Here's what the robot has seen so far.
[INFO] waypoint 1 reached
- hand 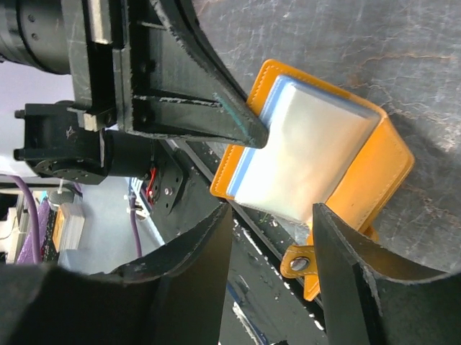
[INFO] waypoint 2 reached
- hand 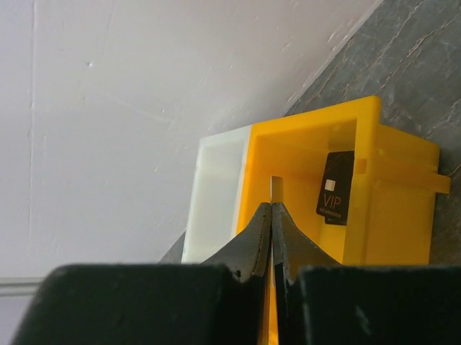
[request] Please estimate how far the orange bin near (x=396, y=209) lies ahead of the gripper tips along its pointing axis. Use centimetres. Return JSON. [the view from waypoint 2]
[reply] {"estimate_cm": 0.6}
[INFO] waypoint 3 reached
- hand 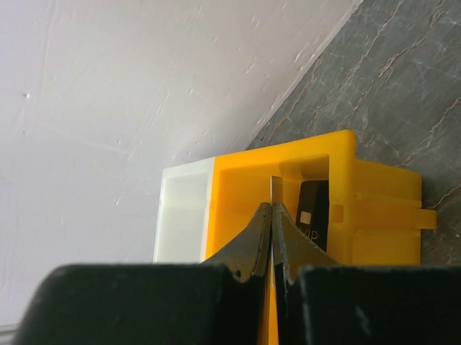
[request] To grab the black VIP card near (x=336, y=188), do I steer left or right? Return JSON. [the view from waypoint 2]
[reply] {"estimate": "right"}
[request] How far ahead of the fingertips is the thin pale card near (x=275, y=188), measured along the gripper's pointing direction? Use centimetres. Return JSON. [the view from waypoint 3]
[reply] {"estimate_cm": 1.2}
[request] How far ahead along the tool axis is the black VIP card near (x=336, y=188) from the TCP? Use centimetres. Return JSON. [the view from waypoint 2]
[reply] {"estimate_cm": 6.8}
